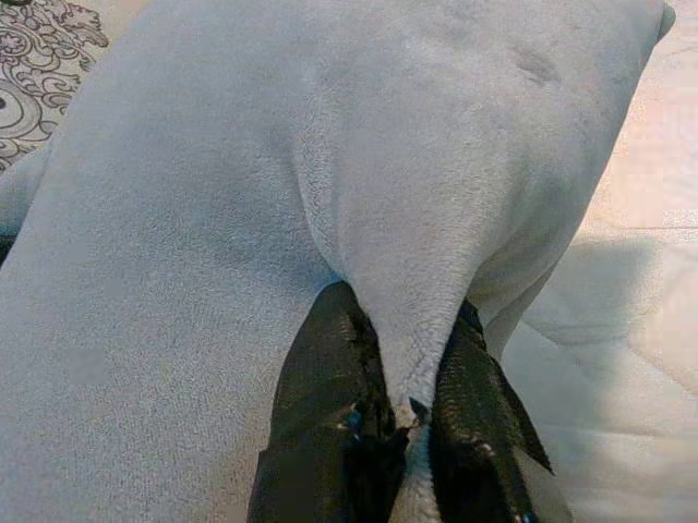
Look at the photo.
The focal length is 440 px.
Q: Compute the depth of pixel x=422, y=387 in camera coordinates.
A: The camera is 0.064 meters from pixel x=422, y=387.
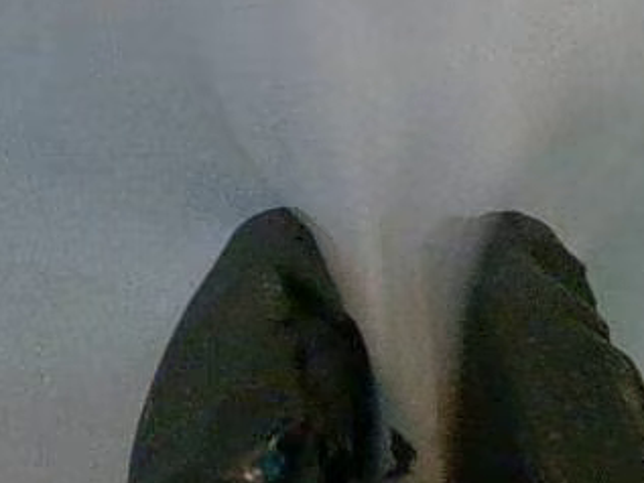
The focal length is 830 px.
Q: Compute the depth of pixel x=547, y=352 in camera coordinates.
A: The camera is 0.071 meters from pixel x=547, y=352.
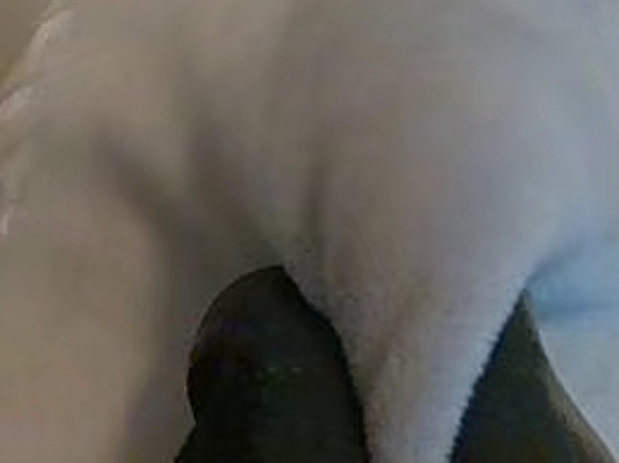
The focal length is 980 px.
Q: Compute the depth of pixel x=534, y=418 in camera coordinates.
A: The camera is 0.065 meters from pixel x=534, y=418.
